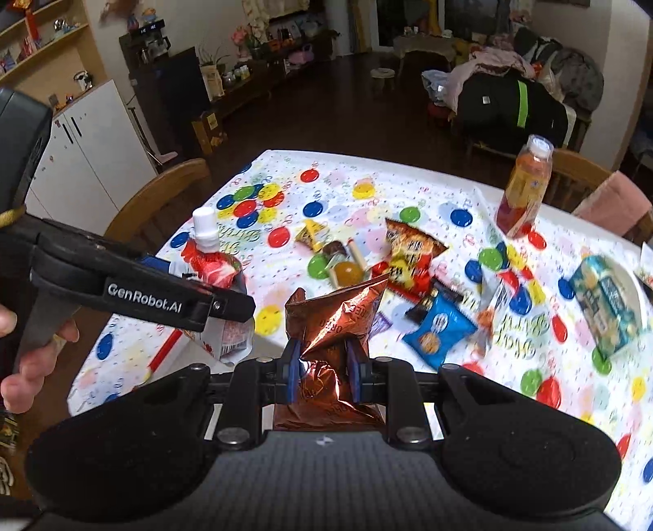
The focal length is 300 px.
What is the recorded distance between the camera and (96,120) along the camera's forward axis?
1.322 meters

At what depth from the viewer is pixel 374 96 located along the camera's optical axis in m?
2.578

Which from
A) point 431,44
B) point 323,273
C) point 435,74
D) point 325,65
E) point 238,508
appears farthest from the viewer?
point 325,65

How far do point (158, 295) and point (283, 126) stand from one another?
2.563m

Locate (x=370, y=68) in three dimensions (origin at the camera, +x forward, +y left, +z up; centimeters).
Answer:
(321.9, -59.7, 257.2)

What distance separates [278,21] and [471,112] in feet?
9.493

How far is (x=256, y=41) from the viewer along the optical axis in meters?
2.549

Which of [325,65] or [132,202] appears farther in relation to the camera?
[325,65]

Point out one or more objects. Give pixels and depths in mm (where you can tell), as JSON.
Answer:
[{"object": "blue cookie packet", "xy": [438, 326], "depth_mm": 343}, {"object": "red-yellow chip bag", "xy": [412, 255], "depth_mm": 403}, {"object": "crumpled copper foil snack bag", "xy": [332, 323], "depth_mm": 138}, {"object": "blue-green box", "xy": [608, 302]}, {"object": "orange drink bottle", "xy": [524, 191], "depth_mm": 394}]

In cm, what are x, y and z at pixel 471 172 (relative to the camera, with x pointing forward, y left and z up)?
(169.0, -93.0, 62.3)

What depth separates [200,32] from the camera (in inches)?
79.07

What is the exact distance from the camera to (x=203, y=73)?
2.039 meters

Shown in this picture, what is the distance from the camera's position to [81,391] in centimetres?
37.3

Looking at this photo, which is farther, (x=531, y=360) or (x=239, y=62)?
(x=239, y=62)

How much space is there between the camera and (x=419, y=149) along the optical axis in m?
1.904

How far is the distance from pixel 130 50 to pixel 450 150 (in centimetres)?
251.3

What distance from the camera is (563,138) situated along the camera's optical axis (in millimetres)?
1257

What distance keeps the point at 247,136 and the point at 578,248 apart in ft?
7.982
